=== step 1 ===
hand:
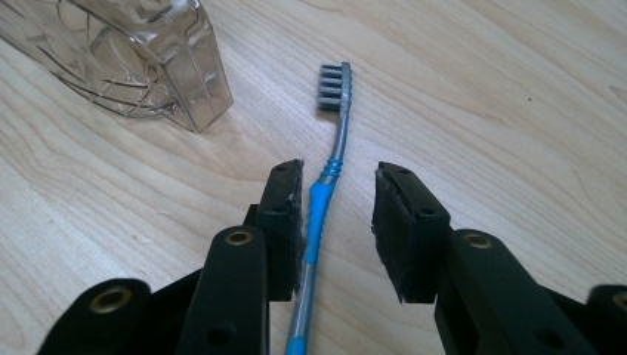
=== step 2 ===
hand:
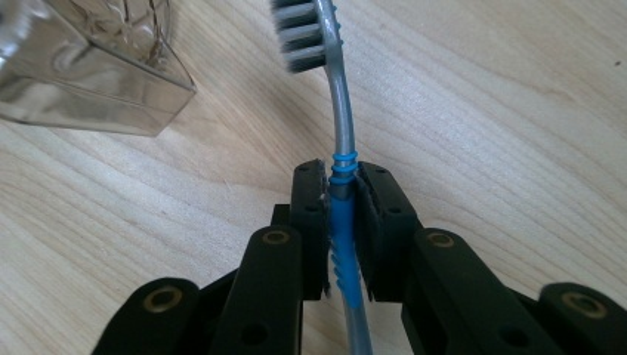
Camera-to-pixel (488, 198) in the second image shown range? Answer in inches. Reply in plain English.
The distance from the camera to pixel (488, 198) in the second image shown is 5.1 in.

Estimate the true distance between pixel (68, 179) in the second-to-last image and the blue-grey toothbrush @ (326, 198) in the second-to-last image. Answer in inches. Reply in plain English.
The real-world distance between pixel (68, 179) in the second-to-last image and the blue-grey toothbrush @ (326, 198) in the second-to-last image is approximately 5.0 in.

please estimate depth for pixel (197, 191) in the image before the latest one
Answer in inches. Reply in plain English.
The image puts pixel (197, 191) in the image before the latest one at a depth of 6.2 in.

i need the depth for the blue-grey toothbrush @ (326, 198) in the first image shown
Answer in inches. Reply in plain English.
The distance from the camera to the blue-grey toothbrush @ (326, 198) in the first image shown is 5.9 in.

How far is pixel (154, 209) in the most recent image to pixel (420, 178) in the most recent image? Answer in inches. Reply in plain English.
The 3D distance between pixel (154, 209) in the most recent image and pixel (420, 178) in the most recent image comes to 4.3 in.

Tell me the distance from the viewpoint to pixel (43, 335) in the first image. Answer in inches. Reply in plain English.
Relative to the camera, pixel (43, 335) in the first image sits at a depth of 5.5 in.

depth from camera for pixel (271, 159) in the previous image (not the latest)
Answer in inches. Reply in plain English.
The image puts pixel (271, 159) in the previous image (not the latest) at a depth of 6.5 in.

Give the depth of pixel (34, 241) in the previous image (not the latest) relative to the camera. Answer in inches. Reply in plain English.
The camera is separated from pixel (34, 241) in the previous image (not the latest) by 5.8 in.

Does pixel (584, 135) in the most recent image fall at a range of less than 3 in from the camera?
No

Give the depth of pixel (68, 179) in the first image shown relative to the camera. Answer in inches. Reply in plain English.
The distance between the lens and pixel (68, 179) in the first image shown is 6.2 in.

